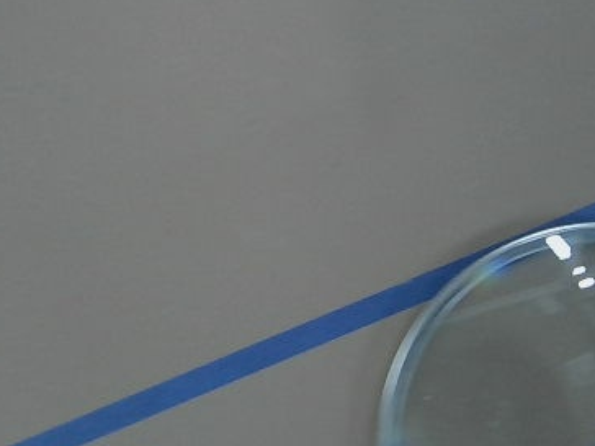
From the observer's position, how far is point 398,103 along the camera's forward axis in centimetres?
29.4

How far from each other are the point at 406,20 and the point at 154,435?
18.7 cm

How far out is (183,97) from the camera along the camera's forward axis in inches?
11.40

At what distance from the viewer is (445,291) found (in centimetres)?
29.7

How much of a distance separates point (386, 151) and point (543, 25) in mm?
80

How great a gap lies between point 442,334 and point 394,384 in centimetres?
2.7

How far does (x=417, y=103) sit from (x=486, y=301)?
8.1 centimetres

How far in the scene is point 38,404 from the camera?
0.945ft

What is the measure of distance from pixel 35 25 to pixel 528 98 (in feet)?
0.63

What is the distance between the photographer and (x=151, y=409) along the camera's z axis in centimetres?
29.0

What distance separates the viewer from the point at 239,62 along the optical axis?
0.953 feet

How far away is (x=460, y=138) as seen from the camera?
296mm

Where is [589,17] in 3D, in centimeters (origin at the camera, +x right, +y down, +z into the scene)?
(11.6, -8.2, 29.8)

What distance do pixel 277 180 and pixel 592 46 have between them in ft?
0.45

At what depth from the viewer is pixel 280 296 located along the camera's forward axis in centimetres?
29.3

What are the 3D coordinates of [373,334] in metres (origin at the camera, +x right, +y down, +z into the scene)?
(0.029, 0.043, 0.295)

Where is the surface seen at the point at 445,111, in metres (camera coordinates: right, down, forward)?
(0.058, -0.043, 0.295)

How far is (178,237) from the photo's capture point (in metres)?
0.29
